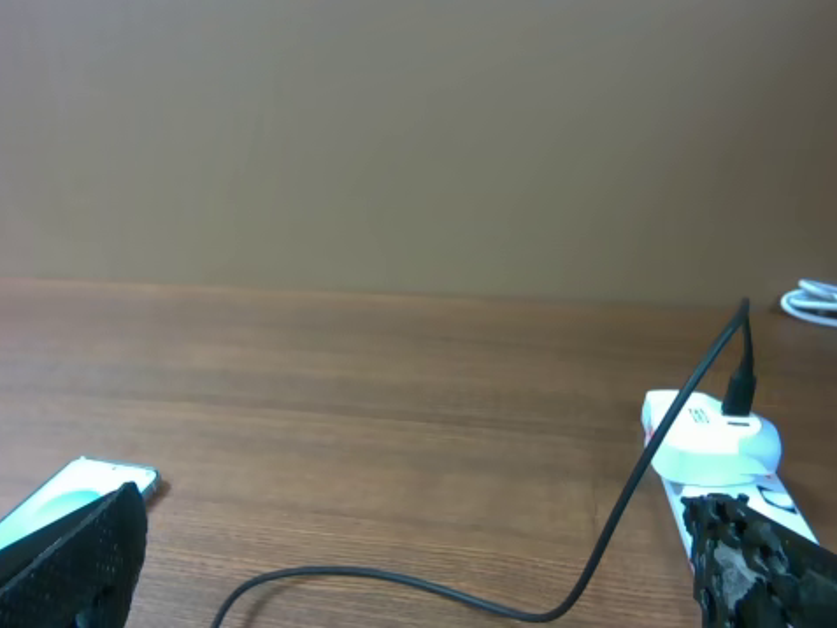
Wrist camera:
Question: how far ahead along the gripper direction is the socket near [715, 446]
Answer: Still 186 millimetres.

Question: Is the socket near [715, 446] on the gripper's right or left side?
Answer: Easy: right.

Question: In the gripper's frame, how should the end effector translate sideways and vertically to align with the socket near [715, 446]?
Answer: Go 163 millimetres right and 129 millimetres down.

